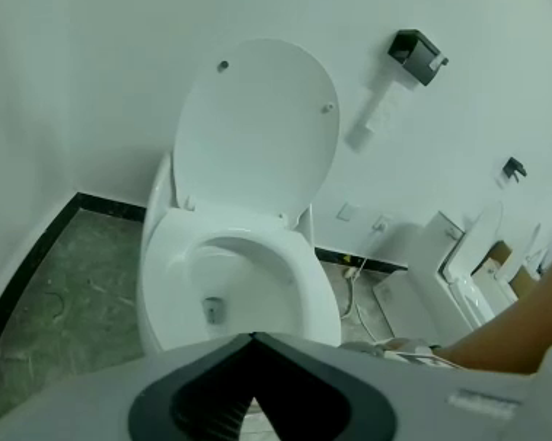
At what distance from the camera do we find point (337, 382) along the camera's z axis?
6.4cm

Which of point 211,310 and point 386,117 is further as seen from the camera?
point 386,117

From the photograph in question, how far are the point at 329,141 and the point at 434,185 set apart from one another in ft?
2.902

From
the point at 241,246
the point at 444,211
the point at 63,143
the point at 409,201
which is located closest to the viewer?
the point at 241,246

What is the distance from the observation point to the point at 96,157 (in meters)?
0.682

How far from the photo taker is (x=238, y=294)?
59.3 cm

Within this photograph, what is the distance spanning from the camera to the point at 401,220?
117.4cm

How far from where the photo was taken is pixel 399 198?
107.1cm

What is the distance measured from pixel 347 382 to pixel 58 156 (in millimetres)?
1017

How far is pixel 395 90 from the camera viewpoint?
2.269 ft

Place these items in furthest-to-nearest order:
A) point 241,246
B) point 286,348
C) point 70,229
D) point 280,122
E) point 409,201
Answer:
1. point 409,201
2. point 70,229
3. point 241,246
4. point 280,122
5. point 286,348

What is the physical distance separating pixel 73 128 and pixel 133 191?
349mm

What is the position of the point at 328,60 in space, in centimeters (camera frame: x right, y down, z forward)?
(18.6, -52.9, 64.7)

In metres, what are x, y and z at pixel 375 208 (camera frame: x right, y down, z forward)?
(0.501, -0.061, 1.089)

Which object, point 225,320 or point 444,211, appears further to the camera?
point 444,211

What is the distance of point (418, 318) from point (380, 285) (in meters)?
0.301

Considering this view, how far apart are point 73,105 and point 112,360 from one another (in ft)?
2.874

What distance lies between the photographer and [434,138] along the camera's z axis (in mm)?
884

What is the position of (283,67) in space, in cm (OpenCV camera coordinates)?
(2.3, -31.6, 40.9)

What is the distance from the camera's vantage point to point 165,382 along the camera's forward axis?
5.8cm

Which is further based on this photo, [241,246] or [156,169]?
[156,169]

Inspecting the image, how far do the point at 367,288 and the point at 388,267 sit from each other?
297 millimetres

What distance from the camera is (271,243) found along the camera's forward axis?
501 mm
